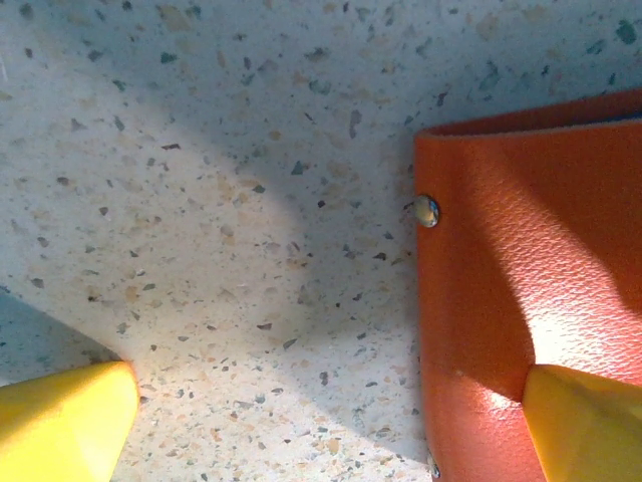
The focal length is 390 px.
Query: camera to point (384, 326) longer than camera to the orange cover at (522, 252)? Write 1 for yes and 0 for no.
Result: 1
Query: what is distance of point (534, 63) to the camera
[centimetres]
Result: 7.4 centimetres.
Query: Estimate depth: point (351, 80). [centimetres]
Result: 7.2 centimetres.
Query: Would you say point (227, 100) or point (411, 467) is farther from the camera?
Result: Point (411, 467).
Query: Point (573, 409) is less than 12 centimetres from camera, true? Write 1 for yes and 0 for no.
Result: 1
